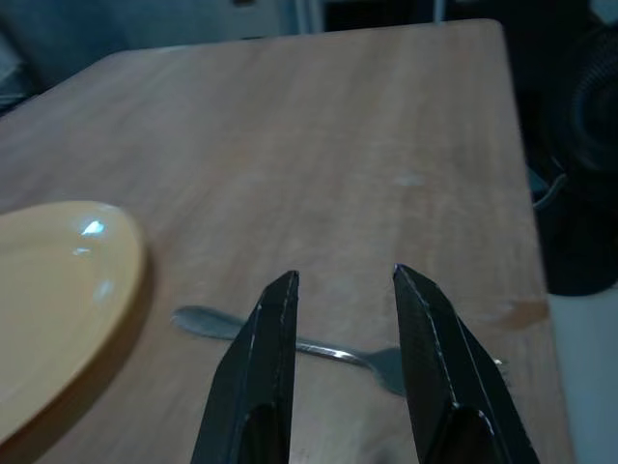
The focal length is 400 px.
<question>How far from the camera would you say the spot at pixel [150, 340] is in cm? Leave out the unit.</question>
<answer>23.3</answer>
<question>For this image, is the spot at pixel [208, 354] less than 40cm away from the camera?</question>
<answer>yes</answer>
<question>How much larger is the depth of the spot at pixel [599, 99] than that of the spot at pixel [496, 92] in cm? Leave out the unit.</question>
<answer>42.6</answer>
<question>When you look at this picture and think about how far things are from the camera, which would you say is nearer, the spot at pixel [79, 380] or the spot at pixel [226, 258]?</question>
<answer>spot at pixel [79, 380]</answer>
